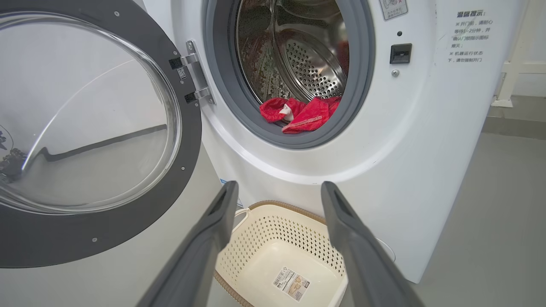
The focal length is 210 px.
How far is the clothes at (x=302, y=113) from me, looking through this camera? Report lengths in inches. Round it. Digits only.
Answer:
18
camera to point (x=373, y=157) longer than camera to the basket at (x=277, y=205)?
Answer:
No.
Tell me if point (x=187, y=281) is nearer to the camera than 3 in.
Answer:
Yes.
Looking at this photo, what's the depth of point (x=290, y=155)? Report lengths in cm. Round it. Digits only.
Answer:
47
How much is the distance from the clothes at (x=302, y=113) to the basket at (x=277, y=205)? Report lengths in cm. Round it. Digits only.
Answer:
25
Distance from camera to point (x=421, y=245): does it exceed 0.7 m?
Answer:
No.
